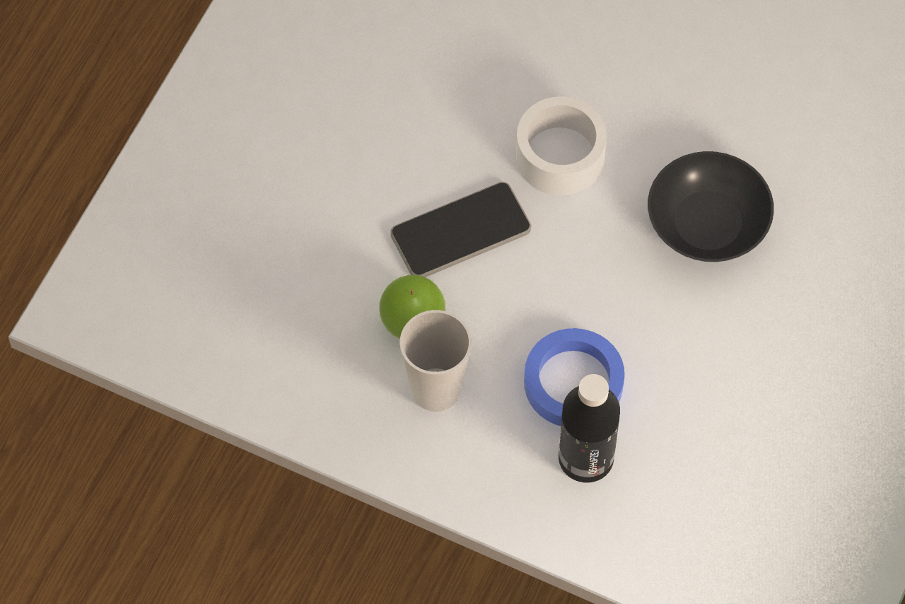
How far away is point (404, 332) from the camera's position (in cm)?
289.7

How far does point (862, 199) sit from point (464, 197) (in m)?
0.440

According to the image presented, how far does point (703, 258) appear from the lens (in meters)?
3.026

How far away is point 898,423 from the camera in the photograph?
297.8cm

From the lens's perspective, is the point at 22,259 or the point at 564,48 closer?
the point at 564,48

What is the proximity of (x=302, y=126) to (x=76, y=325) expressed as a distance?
0.345 meters

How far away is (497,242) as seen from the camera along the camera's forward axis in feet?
10.061

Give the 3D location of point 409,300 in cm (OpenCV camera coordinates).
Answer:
(-4.6, -0.1, 297.0)

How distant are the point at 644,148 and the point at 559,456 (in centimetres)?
39.6

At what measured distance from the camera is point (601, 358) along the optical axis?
3.000 m

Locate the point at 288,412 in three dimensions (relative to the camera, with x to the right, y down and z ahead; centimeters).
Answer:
(-17.4, 11.8, 298.2)

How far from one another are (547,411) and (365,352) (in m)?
0.211

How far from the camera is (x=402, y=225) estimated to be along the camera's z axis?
10.091ft

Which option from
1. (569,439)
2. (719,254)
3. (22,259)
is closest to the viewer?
(569,439)

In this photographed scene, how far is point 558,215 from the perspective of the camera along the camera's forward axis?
3.092 meters

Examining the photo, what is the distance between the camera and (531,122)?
3.094 meters

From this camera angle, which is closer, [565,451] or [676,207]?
[565,451]
